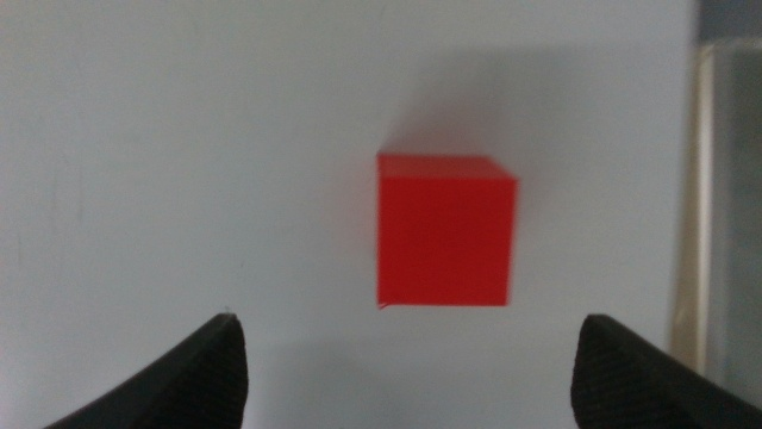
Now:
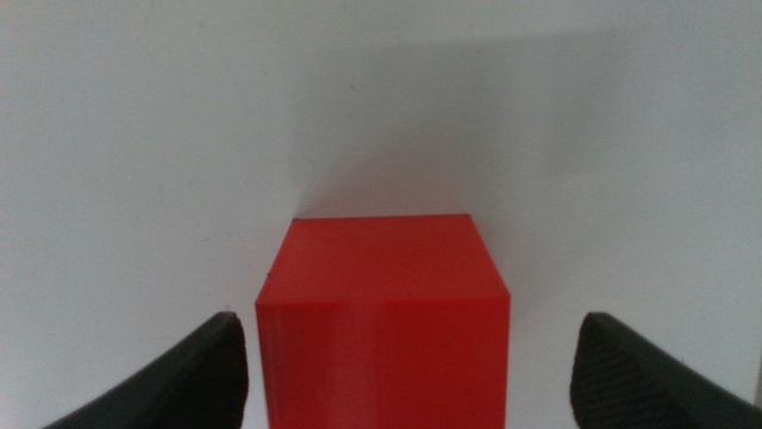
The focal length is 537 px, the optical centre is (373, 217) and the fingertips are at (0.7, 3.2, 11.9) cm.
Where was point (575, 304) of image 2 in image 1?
[558, 214]
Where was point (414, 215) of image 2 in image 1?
[454, 153]
